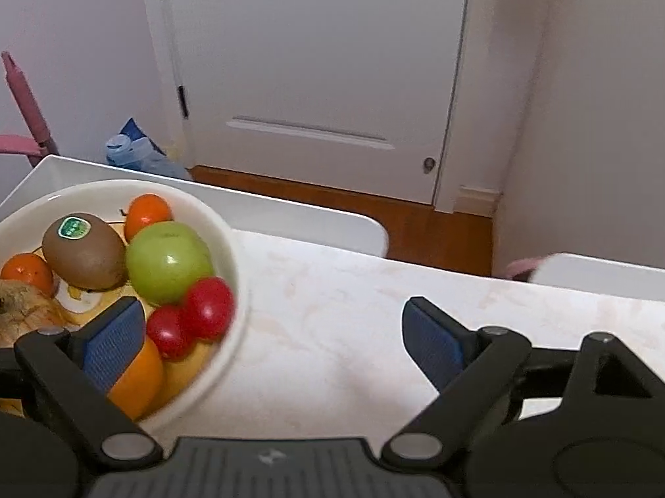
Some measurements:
Prompt: If the image is split into two equal columns numbered 0 and 1 from the right, which holds the kiwi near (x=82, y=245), column 0 or column 1?
Response: Column 1

Prompt: On a mirror-reversed display of this view, which side of the kiwi would the red fruit near (x=210, y=299) show up on, left or right?
Response: Left

Prompt: Which way should a virtual pan shift the view, left or right, so that the green apple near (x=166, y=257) drifts toward the centre?
Response: Left

